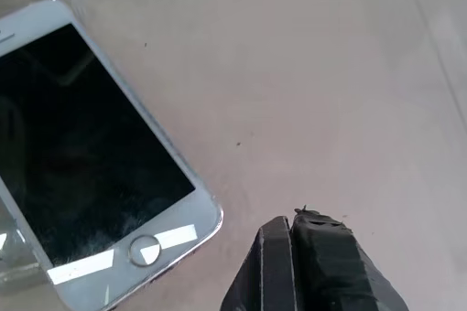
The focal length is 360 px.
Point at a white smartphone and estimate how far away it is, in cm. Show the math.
Pixel: (110, 208)
Opposite edges: (2, 197), (138, 102)
Apparent size = √((138 − 2)² + (197 − 102)²) = 166 px
Actual size ≈ 5.5 cm
Distance = focal length × actual size / apparent size = 360 × 5.5 / 166 = 11.9 cm
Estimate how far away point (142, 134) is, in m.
0.130
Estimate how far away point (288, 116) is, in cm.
16.7
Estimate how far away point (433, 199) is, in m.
0.166
